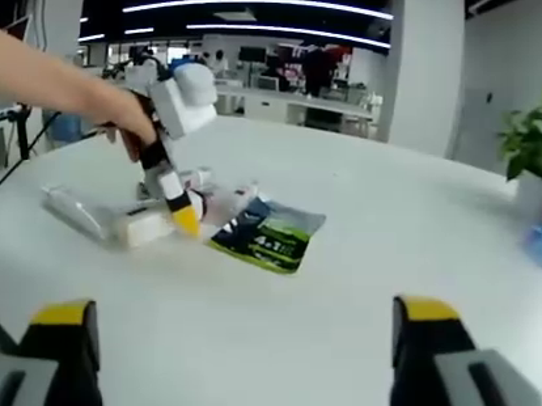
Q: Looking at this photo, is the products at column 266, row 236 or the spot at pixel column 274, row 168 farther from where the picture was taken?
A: spot at pixel column 274, row 168
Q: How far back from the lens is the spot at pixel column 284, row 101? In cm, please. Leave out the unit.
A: 235
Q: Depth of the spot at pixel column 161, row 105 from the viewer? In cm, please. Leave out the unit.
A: 26
